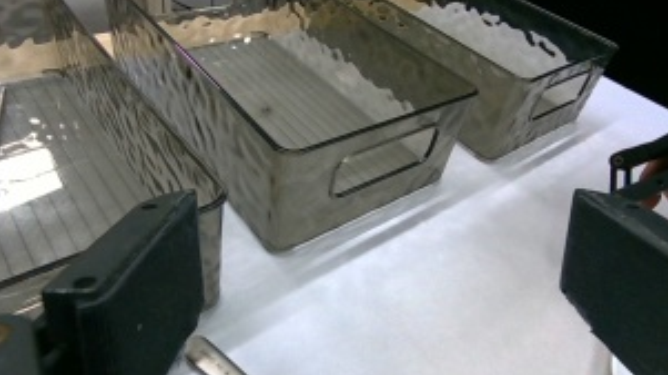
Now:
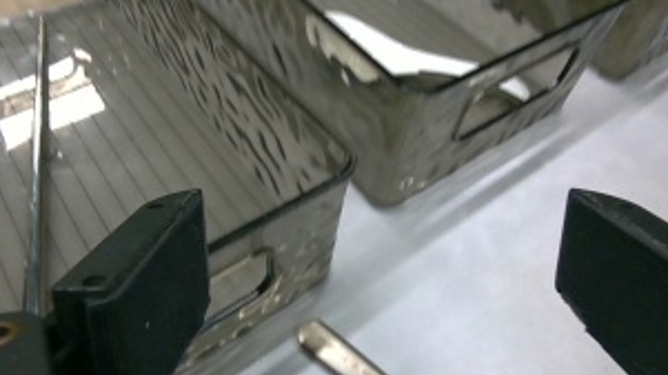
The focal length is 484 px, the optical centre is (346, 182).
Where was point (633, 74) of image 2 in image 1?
[504, 157]
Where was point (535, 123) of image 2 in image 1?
[415, 191]
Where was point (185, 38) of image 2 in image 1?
[119, 109]
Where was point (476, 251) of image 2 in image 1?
[348, 289]
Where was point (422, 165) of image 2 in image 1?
[305, 216]
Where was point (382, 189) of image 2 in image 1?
[273, 235]
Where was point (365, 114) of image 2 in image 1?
[255, 170]
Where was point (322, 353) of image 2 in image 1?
[202, 363]
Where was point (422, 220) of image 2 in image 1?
[307, 263]
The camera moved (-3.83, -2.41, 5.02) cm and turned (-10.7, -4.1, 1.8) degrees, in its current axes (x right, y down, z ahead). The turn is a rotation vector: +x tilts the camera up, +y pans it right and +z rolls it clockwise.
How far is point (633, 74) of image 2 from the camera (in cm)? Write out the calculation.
In image 1: (504, 157)
Lens distortion: small
Without the rotation = (504, 157) rotated by (10.7, 4.1, -1.8) degrees = (546, 57)
Parallax in x = 546 - 633 = -87 px
Pixels from centre = 546 - 346 = 200 px
Depth = (focal length × move right - pixels from centre × move ahead) / parallax = (484 × (-3.83) - 200 × 5.02) / (-87) = (-1853.72 - 1004) / (-87) = -2857.72 / (-87) = 32.8 cm
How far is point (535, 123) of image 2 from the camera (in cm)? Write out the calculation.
In image 1: (415, 191)
Lens distortion: small
Without the rotation = (415, 191) rotated by (10.7, 4.1, -1.8) degrees = (451, 97)
Parallax in x = 451 - 535 = -84 px
Pixels from centre = 451 - 346 = 105 px
Depth = (focal length × move right - pixels from centre × move ahead) / parallax = (484 × (-3.83) - 105 × 5.02) / (-84) = (-1853.72 - 527.1) / (-84) = -2380.82 / (-84) = 28.3 cm
